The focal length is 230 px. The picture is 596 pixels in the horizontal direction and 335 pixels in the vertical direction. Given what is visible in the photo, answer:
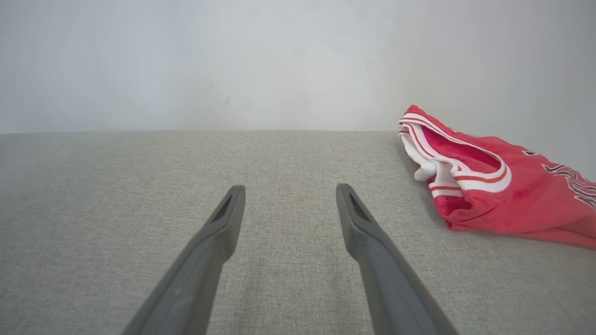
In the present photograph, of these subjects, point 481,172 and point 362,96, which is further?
point 362,96

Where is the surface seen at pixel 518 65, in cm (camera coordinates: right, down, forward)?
(47.2, -25.3, 46.2)

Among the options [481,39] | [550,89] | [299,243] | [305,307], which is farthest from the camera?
[550,89]

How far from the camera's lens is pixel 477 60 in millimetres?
459

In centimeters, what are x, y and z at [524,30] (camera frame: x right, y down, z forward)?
(45.5, -30.8, 42.6)

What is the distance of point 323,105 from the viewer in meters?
0.517

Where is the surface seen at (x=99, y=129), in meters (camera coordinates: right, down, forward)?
(-0.495, -0.136, 0.547)

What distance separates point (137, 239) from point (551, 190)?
1.155ft

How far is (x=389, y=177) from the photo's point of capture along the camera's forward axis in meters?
0.249

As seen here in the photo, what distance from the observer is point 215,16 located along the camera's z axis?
424 mm

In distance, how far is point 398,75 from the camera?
480mm

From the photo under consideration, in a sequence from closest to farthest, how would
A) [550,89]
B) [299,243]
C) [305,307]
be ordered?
[305,307]
[299,243]
[550,89]

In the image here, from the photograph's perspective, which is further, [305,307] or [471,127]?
[471,127]

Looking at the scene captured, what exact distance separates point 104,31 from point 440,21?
66.5 centimetres

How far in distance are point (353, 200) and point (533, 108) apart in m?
0.701

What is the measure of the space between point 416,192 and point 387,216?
53mm

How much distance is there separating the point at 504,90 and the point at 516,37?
4.21 inches

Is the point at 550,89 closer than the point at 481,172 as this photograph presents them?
No

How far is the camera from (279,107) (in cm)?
52.0

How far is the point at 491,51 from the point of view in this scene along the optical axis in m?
0.450

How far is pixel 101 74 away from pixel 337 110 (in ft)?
1.732

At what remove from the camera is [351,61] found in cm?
46.5

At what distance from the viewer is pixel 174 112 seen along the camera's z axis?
1.730ft
